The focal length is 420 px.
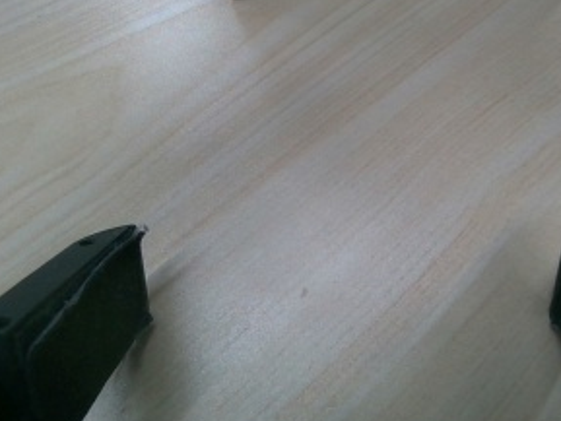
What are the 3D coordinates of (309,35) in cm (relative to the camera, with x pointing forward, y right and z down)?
(14.0, 1.0, -5.8)

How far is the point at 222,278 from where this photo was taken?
4.09 inches

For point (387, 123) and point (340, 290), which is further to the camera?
point (387, 123)

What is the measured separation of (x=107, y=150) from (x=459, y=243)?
0.100m

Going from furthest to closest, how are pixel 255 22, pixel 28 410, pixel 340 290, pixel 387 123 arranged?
1. pixel 255 22
2. pixel 387 123
3. pixel 340 290
4. pixel 28 410

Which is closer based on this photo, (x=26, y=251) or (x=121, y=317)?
(x=121, y=317)

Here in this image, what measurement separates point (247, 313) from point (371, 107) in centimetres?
7.0

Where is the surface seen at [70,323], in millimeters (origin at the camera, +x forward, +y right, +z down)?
(66, -32, 17)

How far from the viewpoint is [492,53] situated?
0.133 meters

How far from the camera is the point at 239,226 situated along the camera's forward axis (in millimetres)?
110

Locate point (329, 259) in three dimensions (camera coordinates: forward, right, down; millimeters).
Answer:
(104, 12, 12)

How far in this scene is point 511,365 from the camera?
91 mm

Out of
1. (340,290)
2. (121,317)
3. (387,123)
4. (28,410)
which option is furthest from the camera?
(387,123)

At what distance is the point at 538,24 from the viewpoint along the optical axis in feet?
0.452

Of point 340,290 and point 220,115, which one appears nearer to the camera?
point 340,290

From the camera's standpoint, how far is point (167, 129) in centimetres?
12.5

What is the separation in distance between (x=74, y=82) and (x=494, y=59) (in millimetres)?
133

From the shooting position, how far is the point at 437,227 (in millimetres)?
107

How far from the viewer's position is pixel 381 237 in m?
0.106

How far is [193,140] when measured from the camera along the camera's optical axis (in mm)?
123

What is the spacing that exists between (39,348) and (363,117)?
0.098 metres

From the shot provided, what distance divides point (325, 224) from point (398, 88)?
5.2 cm

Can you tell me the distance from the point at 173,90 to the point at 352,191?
0.210ft
